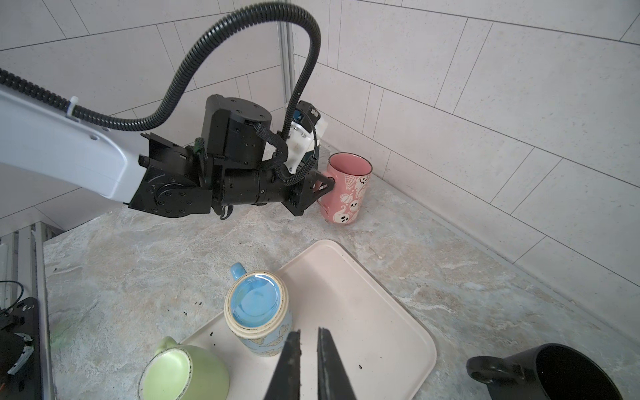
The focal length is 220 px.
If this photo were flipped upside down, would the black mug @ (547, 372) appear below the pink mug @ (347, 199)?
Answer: no
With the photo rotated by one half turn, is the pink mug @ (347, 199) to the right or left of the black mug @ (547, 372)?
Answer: right
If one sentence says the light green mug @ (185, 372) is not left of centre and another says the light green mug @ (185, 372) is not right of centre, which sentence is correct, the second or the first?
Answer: the second
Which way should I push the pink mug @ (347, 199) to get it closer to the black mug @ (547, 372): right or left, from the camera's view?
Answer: right
